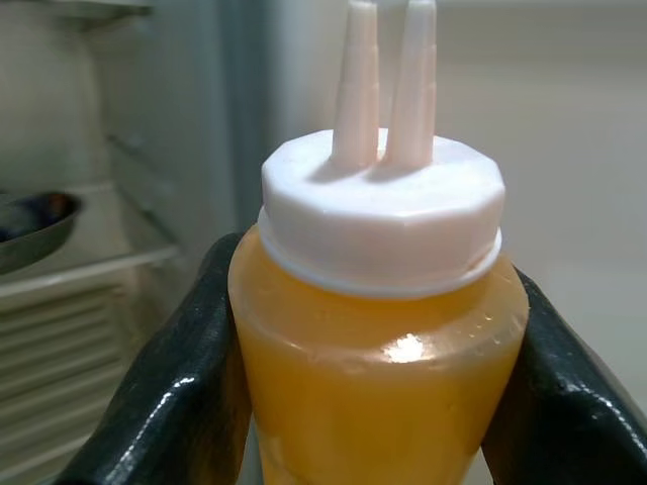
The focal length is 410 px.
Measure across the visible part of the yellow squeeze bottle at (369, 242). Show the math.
True span ≈ 4.1 cm
Opposite edges: (241, 242), (500, 242)
Apparent span = 500 − 241 = 259 px
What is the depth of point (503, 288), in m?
0.06
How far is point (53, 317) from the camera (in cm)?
48.3
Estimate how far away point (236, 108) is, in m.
0.20
